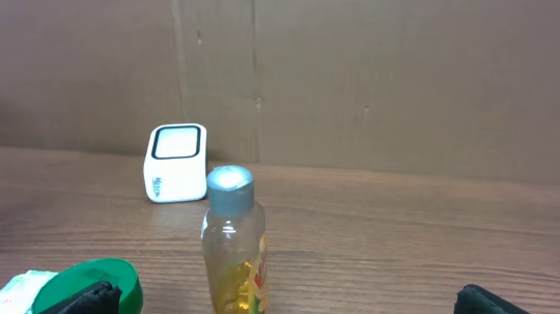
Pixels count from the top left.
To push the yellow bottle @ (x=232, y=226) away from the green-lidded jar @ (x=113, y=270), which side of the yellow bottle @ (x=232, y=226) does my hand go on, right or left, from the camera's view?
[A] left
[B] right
A
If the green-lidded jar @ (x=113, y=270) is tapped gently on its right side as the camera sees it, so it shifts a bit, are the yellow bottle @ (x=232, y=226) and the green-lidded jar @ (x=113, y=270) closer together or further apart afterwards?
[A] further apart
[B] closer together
A
